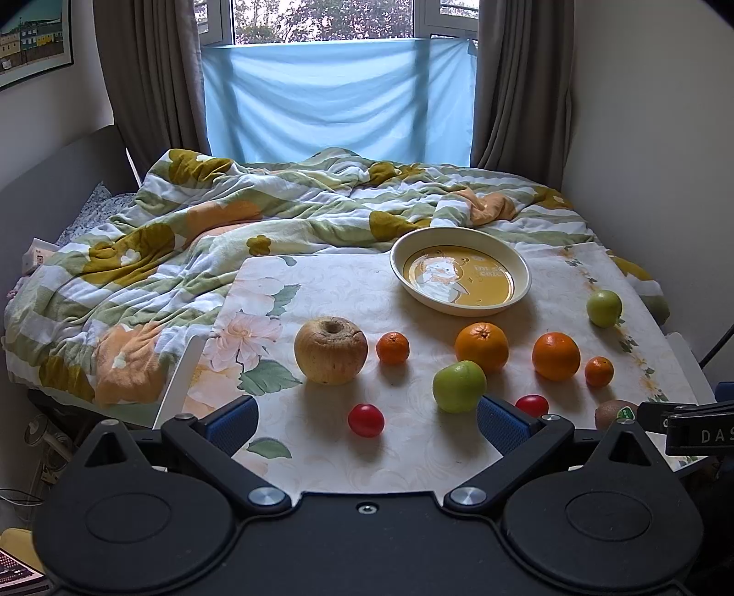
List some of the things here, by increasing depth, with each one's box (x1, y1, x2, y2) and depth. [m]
1. brown kiwi: [595, 400, 638, 430], 0.273 m
2. red cherry tomato: [348, 404, 385, 438], 0.292 m
3. red cherry tomato: [515, 394, 549, 418], 0.293 m
4. green apple: [433, 360, 487, 413], 0.297 m
5. large yellowish apple: [294, 317, 367, 385], 0.307 m
6. orange fruit: [584, 356, 614, 387], 0.318 m
7. orange fruit: [532, 332, 581, 381], 0.322 m
8. orange fruit: [455, 322, 509, 375], 0.328 m
9. orange fruit: [376, 331, 410, 365], 0.351 m
10. green apple: [586, 290, 623, 328], 0.378 m
11. yellow white round tray: [390, 227, 531, 317], 0.440 m
12. patterned blanket: [4, 148, 598, 425], 0.672 m
13. gray patterned pillow: [56, 182, 134, 247], 0.993 m
14. gray curtain: [471, 0, 574, 188], 1.212 m
15. blue cloth: [202, 39, 476, 166], 1.358 m

